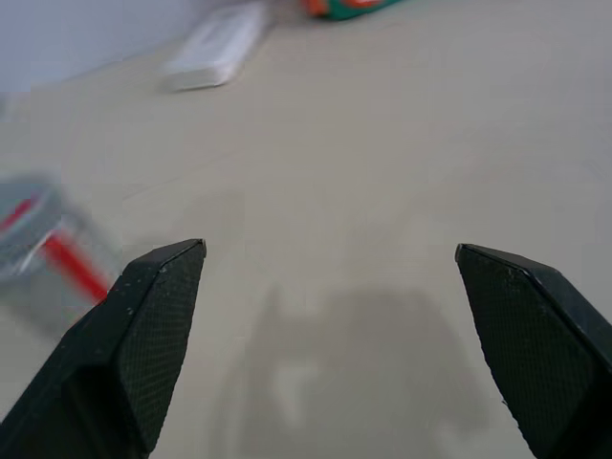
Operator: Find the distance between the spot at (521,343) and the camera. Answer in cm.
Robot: It's roughly 7.3 centimeters from the lens.
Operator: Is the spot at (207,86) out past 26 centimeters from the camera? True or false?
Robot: True
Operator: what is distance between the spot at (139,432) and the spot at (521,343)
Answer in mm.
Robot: Just about 73 millimeters.
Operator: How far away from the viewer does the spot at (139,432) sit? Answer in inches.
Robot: The depth is 2.5 inches.
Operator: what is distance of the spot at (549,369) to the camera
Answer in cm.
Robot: Somewhere near 6.6 centimeters.
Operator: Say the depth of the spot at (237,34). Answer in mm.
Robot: It's 467 millimeters away.
